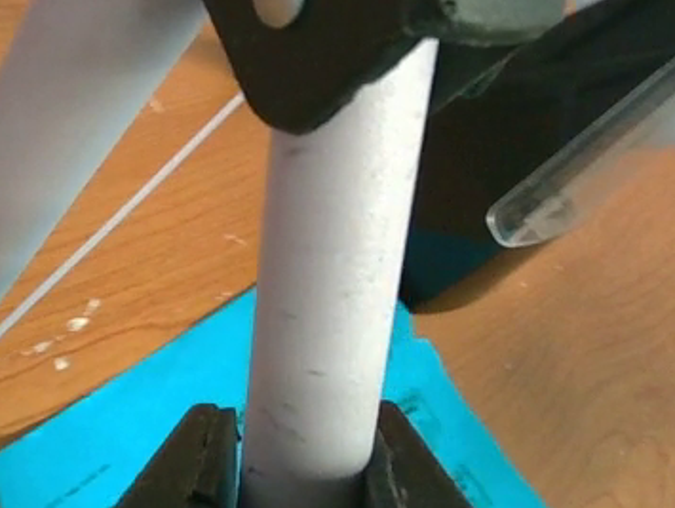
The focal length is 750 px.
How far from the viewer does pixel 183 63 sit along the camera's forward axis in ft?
1.18

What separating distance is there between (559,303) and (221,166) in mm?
232

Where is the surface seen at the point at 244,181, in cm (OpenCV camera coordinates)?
(-4.4, -3.5, 35.1)

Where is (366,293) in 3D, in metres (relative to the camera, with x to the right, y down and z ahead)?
(0.003, 0.004, 0.071)

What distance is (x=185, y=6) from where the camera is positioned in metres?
0.09

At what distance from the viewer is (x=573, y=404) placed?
429 millimetres

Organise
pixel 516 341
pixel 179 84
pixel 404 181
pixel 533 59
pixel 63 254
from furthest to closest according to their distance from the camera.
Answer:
pixel 516 341 → pixel 179 84 → pixel 533 59 → pixel 63 254 → pixel 404 181

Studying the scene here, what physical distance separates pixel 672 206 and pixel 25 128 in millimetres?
600

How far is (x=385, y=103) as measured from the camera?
0.217 feet

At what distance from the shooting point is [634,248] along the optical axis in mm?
547

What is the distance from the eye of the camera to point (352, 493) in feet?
0.23

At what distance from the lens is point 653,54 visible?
0.29m

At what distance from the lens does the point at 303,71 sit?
0.06 metres

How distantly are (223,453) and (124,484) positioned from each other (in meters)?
0.20

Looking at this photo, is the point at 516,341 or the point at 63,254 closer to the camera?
the point at 63,254

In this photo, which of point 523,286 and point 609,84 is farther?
point 523,286

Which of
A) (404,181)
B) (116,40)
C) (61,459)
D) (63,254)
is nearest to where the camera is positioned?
(404,181)

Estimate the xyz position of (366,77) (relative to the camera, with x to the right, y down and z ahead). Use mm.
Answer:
(2, -15, 61)

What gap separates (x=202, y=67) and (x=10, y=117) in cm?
27.5

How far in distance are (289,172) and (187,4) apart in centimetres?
3.5

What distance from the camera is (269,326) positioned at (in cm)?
7.3

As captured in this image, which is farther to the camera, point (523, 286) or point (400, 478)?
point (523, 286)

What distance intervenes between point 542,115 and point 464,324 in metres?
0.13
